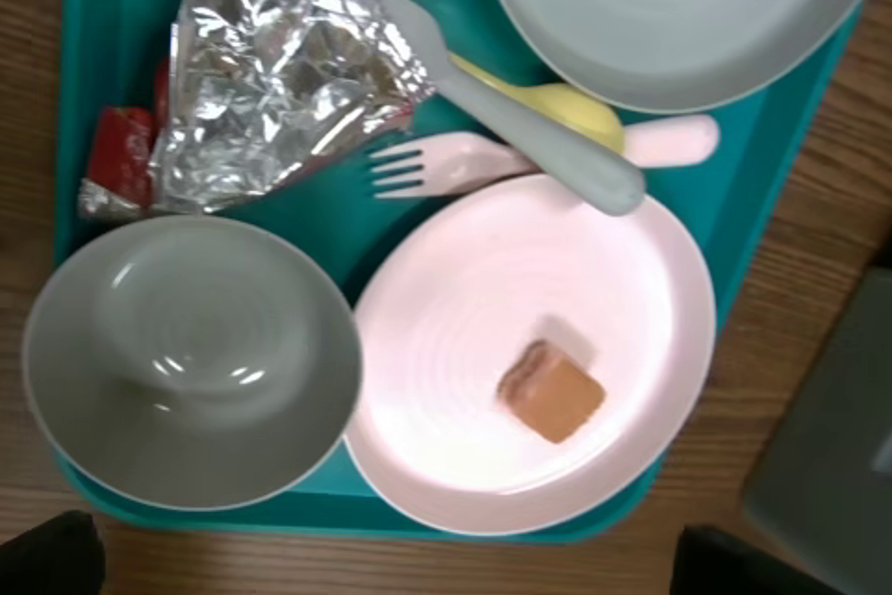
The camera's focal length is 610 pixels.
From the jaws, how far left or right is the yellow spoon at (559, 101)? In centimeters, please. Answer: For the fingers to line up with the yellow spoon at (559, 101), the hand should shift 6.7 cm to the right.
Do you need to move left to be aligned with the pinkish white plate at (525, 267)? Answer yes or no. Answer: no
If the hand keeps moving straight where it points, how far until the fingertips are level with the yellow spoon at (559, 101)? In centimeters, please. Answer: Looking down the gripper's axis, the fingertips are behind the yellow spoon at (559, 101) by 18.2 cm.
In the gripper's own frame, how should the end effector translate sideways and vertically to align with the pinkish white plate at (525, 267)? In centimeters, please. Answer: In gripper coordinates, pointing the fingers straight at the pinkish white plate at (525, 267) calls for a shift of 6.3 cm to the right and 2.4 cm down.
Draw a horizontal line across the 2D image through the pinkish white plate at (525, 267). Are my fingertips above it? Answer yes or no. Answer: No.
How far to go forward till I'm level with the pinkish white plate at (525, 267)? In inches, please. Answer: The pinkish white plate at (525, 267) lies ahead of the gripper tips, along the gripper axis, by 7.6 in.
